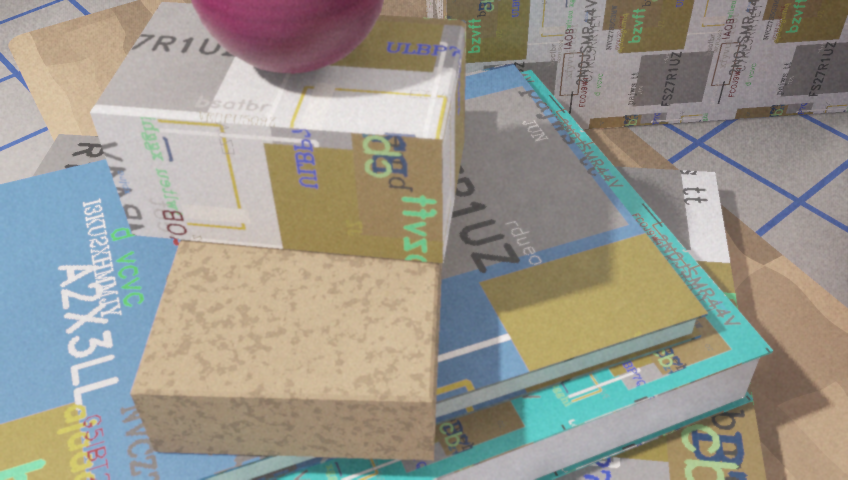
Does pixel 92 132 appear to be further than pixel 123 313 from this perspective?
Yes

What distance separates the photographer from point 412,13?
1.412 feet

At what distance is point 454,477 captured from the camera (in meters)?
0.22

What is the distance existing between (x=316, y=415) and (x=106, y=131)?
0.08 metres

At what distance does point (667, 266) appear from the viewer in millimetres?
249

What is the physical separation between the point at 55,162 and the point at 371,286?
179mm

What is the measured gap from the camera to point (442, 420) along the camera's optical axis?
0.23 metres

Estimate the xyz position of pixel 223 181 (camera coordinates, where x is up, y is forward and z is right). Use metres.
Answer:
(0.013, 0.208, -0.046)

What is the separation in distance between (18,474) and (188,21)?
0.11m

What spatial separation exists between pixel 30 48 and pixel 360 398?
303 millimetres

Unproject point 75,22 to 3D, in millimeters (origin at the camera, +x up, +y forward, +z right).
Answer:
(102, 431, -164)

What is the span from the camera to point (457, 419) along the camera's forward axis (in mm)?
228

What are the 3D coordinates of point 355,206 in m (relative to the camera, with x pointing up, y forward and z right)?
(0.008, 0.208, -0.016)

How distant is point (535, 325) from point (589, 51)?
14.3cm

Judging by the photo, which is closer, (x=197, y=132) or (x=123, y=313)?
(x=197, y=132)

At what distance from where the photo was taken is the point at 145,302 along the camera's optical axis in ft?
0.80

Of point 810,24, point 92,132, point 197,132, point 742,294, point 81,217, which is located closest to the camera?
point 197,132

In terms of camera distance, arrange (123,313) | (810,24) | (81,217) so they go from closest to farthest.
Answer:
(123,313)
(81,217)
(810,24)

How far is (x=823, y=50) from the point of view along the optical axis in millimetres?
348

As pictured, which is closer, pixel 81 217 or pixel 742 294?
pixel 81 217

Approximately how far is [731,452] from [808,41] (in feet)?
0.58

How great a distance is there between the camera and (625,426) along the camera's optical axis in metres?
0.24

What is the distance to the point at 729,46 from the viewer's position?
343 mm
